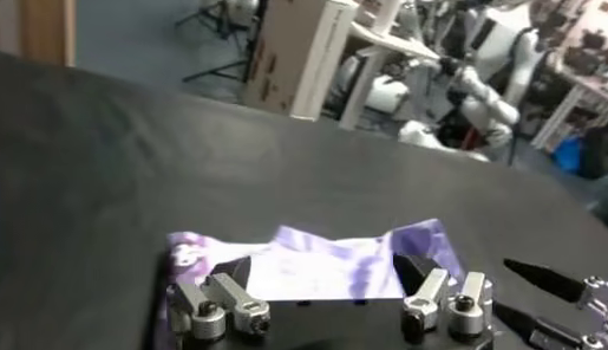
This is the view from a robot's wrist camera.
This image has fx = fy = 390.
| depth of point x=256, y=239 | 0.40 meters |
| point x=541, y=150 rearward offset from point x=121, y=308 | 3.56 meters |
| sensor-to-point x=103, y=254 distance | 0.32 meters |
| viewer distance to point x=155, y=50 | 2.64 meters |
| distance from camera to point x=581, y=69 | 3.95 meters |
